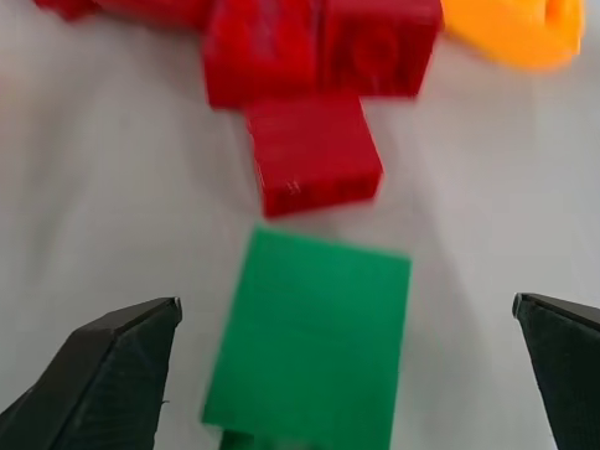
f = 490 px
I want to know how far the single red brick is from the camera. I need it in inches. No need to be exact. 5 inches
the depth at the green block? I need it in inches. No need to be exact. 4 inches
